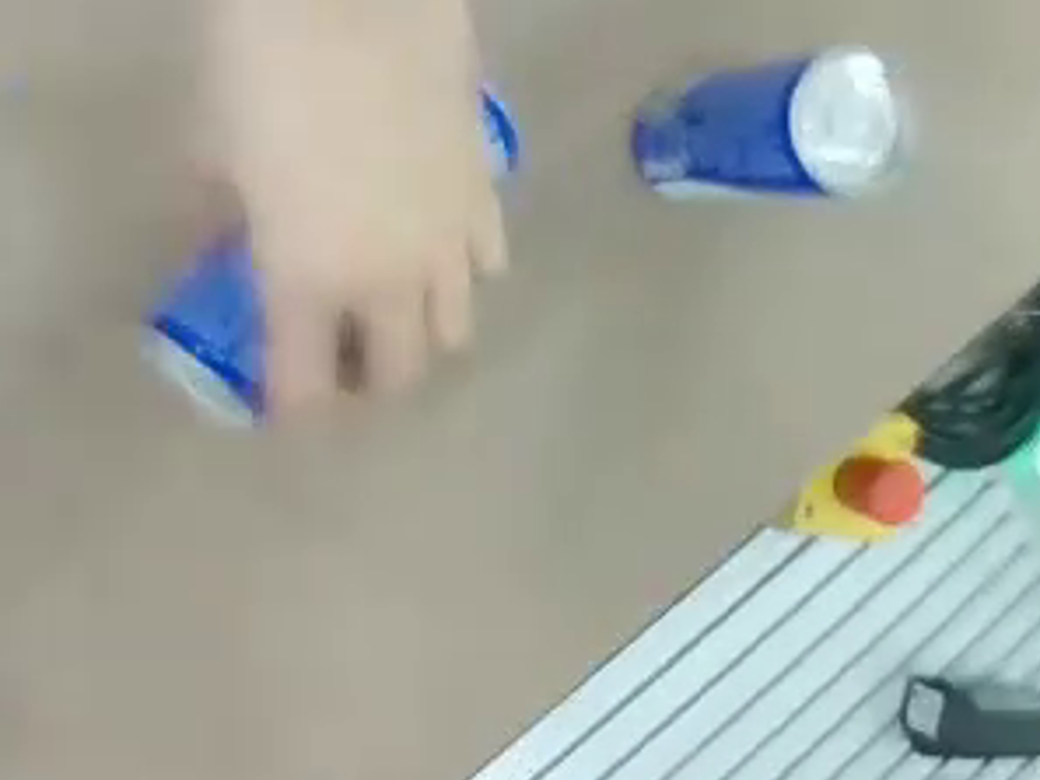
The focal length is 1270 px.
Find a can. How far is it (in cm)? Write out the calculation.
Location: (796, 124)
Opposite edges: (766, 64), (766, 194)
Size in pixels = 194 - 64 = 130 px
Physical size ≈ 4.7 cm
Distance = focal length · physical size / size in pixels = 1270 · 4.7 / 130 = 45.9 cm
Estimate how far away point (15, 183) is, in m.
0.43
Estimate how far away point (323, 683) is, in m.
0.52
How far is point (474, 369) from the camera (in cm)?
52.6
